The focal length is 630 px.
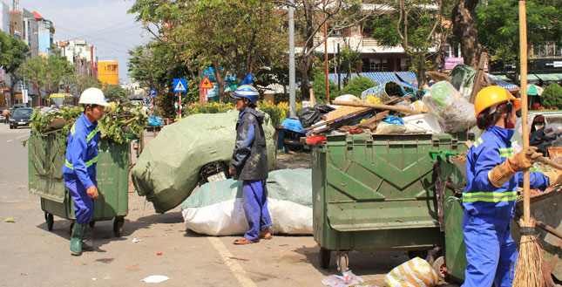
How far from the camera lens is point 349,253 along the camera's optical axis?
259 inches

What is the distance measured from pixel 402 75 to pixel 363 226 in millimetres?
41847

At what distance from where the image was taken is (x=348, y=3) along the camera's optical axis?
16.8 metres

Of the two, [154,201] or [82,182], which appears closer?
[82,182]

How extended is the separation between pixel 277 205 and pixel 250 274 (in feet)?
5.14

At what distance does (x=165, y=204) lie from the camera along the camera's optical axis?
26.1 ft

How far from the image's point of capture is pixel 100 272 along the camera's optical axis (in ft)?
19.0

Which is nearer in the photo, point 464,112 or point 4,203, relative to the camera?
point 464,112

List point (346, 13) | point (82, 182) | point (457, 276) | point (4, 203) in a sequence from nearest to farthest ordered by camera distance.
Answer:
point (457, 276) < point (82, 182) < point (4, 203) < point (346, 13)

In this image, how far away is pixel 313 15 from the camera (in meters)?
16.3

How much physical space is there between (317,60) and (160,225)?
23.0 metres

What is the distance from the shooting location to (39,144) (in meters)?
7.70

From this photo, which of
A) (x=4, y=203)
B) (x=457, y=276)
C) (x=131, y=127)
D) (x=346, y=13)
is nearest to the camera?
(x=457, y=276)

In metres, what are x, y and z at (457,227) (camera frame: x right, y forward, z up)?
(1.39, 4.92, -0.66)

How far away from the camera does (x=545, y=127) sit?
7398 mm

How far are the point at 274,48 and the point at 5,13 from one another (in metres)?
69.0

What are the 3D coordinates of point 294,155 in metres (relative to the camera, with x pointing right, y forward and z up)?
(0.35, 17.02, -0.33)

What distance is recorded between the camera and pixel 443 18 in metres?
30.1

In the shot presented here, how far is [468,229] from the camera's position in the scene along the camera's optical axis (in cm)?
395

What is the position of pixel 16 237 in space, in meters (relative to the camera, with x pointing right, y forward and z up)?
(-3.10, 7.38, -1.11)

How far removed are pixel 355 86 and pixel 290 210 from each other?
25960 mm

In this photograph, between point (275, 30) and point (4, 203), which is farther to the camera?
point (275, 30)

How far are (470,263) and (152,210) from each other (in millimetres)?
6465
